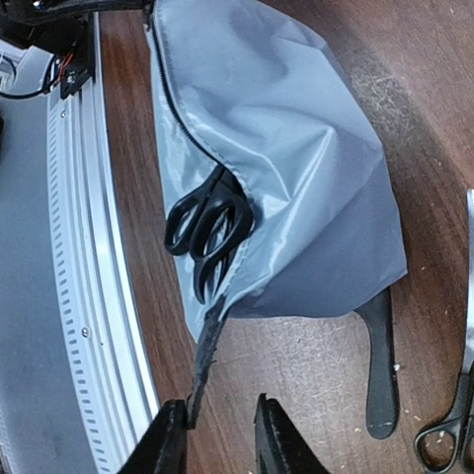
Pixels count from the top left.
Operator: If a horizontal line sweeps up the photo from its bottom edge, which would it touch first, the grey pouch seen at [253, 94] or the scissors seen at [465, 422]?
Robot: the scissors
Operator: If this image were spun half a turn, would the gripper appear left of the scissors seen at [465, 422]?
Robot: no
Operator: If the arm on the image's left takes whichever of the two is further left, which does it take, the scissors seen at [465, 422] or the grey pouch seen at [253, 94]?
Robot: the grey pouch
